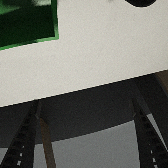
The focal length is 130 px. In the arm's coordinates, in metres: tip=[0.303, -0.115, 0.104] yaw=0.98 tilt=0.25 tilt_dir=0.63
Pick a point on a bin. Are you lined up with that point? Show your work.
Bin: at (14, 22)
Where the gripper would land: (62, 24)
Error right in the picture ~ -0.085 m
Error up in the picture ~ 0.028 m
Picture right, in the arm's axes = (cos(yaw), sin(yaw)) = (cos(0.98), sin(0.98)) = (0.557, 0.830)
Picture up, in the arm's axes = (-sin(yaw), cos(yaw)) = (-0.830, 0.557)
Move = error right * picture right + error up * picture up = -0.085 * (0.557, 0.830) + 0.028 * (-0.830, 0.557) = (-0.071, -0.055) m
Target = tip + move = (0.303, -0.115) + (-0.071, -0.055) = (0.232, -0.170) m
Distance to move = sqrt((-0.071)**2 + (-0.055)**2) = 0.090 m
Lined up (within 0.02 m)? 0.090 >= 0.02, so no
